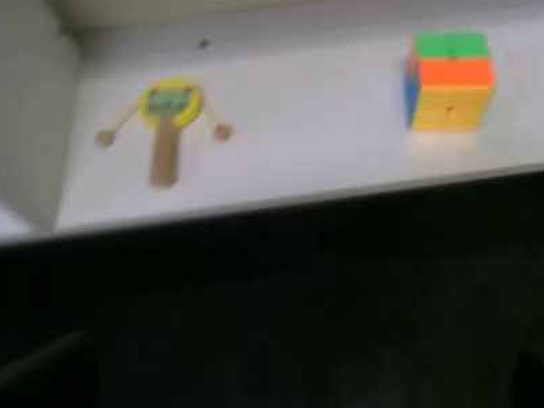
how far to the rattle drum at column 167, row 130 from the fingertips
28.6 cm

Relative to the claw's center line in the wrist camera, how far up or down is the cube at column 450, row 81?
up 0.6 cm

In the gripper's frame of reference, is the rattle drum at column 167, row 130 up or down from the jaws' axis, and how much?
down 3.8 cm

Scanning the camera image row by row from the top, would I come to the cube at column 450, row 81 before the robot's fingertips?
yes

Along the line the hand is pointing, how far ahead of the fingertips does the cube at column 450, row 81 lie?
23.4 cm

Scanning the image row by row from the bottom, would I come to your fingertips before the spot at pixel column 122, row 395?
no

